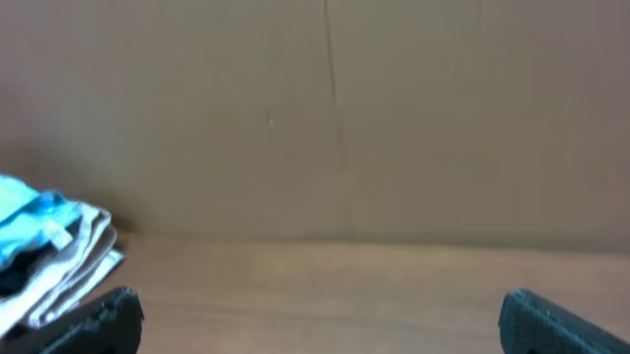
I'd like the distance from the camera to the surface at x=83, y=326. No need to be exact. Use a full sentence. Looking through the camera, the surface at x=83, y=326 is about 0.07 metres away.
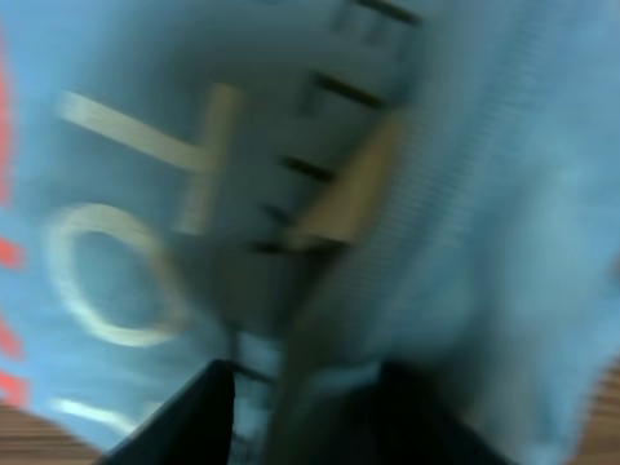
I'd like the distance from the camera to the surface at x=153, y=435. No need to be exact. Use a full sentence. Looking through the camera, the surface at x=153, y=435 is about 0.06 metres away.
